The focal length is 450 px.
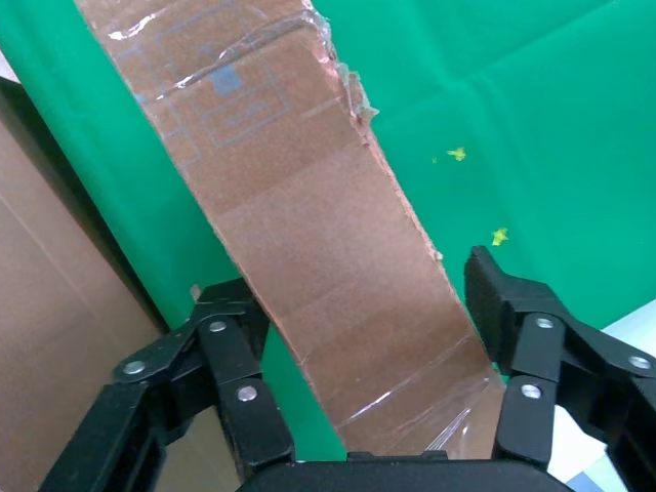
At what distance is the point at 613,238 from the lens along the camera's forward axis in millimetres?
410

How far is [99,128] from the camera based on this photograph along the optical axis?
334mm

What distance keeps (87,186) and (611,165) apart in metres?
0.443

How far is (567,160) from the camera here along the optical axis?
38.8 cm

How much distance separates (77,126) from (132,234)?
0.087 metres

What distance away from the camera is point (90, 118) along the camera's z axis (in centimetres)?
33.2

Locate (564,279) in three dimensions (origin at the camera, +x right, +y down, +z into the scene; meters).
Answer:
(0.223, 0.031, 0.412)

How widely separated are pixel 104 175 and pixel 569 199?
0.392 m

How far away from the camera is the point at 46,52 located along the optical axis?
1.051 feet

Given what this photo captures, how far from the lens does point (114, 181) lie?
0.345 meters

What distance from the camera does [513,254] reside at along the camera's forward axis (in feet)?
1.313

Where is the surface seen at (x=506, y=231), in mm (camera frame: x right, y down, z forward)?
(161, -13, 395)

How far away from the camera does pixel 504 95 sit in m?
0.369

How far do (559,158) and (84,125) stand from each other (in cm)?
38.7
